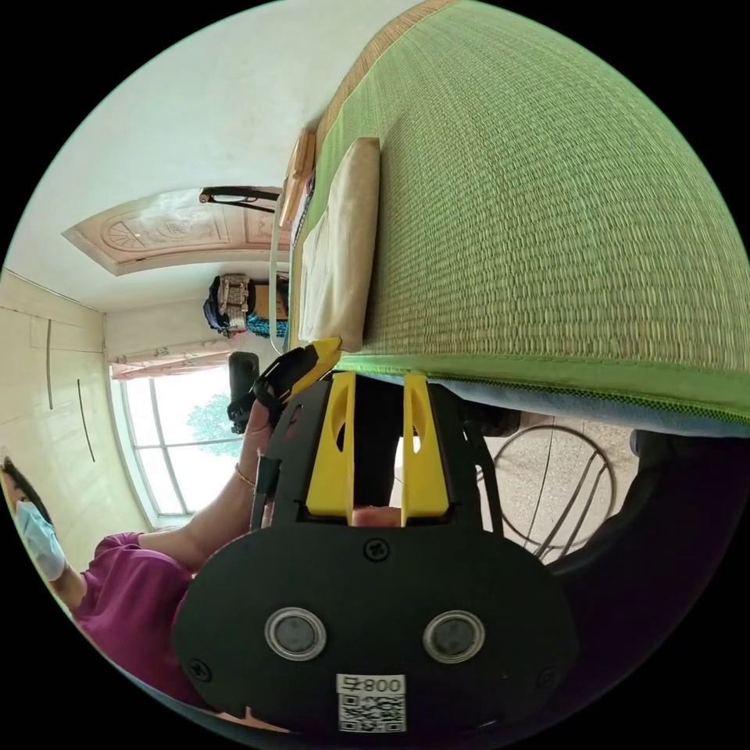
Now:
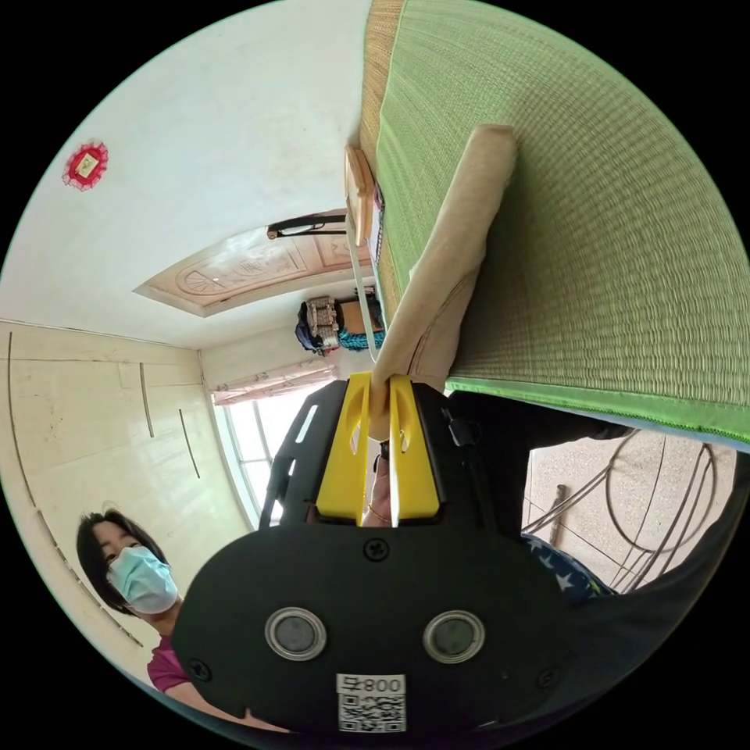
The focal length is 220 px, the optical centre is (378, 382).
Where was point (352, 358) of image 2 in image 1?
[259, 344]
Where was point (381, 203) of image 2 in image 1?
[311, 189]
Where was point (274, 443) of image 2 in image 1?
[169, 429]
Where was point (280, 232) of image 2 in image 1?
[213, 197]
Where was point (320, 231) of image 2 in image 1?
[251, 205]
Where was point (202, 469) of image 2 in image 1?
[97, 453]
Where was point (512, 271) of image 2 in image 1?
[384, 254]
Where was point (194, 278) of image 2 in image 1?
[117, 230]
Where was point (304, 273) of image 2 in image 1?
[225, 246]
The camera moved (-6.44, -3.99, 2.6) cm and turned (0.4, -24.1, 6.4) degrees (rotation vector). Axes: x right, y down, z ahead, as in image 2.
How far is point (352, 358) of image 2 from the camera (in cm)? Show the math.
Match in image 1: (259, 344)
Lens distortion: too large to triangulate
Depth ≈ 342.4 cm
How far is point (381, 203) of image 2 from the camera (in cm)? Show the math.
Match in image 1: (311, 189)
Lens distortion: too large to triangulate
Depth ≈ 64.1 cm
